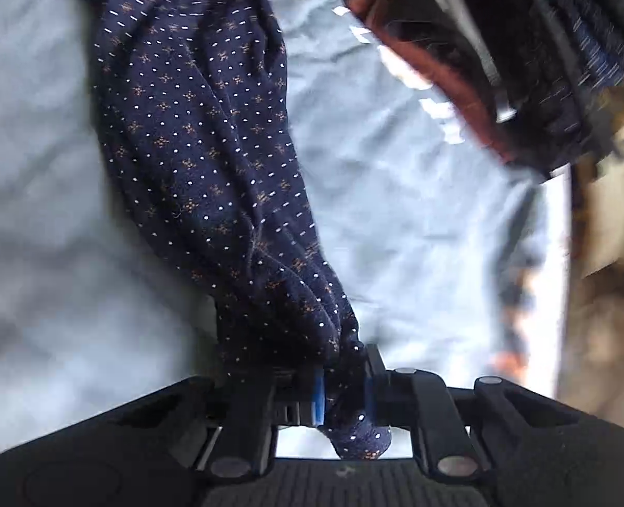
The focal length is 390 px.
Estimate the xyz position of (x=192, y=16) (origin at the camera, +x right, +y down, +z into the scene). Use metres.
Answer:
(-0.069, -0.130, 0.178)

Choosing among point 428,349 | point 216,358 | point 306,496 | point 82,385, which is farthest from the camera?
point 428,349

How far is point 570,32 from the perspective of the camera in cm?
22.1

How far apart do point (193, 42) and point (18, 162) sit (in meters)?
0.105

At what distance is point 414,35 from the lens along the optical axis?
276mm

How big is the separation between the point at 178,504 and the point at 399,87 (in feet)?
1.006

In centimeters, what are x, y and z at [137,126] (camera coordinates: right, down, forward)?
(-7.2, -5.2, 14.1)

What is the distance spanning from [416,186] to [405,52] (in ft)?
0.428

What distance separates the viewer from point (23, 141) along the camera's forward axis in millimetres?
140

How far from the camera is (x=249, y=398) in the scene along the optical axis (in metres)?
0.079

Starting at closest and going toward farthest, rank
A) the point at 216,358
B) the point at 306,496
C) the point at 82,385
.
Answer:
1. the point at 306,496
2. the point at 82,385
3. the point at 216,358

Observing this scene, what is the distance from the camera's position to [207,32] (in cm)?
17.9

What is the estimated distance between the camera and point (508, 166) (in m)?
0.342

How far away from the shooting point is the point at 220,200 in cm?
14.9

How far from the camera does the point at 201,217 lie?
14.4cm

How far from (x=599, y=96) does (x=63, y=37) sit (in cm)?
40.4

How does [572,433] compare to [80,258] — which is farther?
[80,258]

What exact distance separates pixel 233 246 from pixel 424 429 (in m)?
0.098

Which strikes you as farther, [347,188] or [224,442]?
[347,188]

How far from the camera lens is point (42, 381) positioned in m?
0.121

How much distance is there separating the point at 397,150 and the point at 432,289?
0.100 meters

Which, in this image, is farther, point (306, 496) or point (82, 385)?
point (82, 385)

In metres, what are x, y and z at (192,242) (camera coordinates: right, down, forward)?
(-0.047, -0.004, 0.146)
